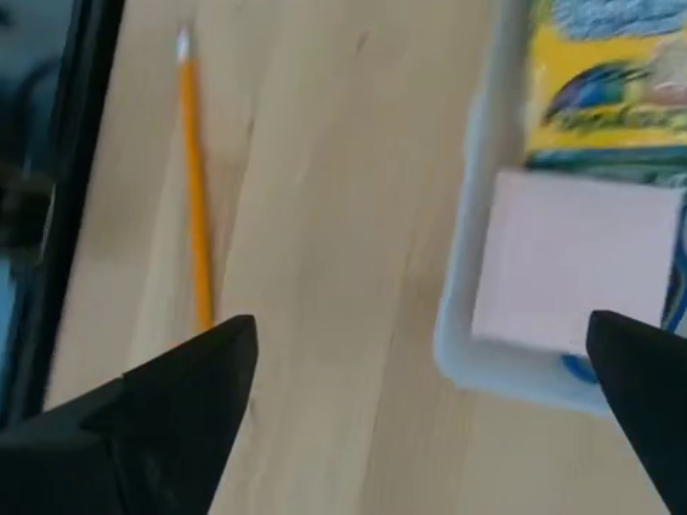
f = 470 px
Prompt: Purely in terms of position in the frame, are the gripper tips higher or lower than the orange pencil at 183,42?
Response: lower

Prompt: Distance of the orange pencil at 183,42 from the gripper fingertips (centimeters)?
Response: 23.6cm

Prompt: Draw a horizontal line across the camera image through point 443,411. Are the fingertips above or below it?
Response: above

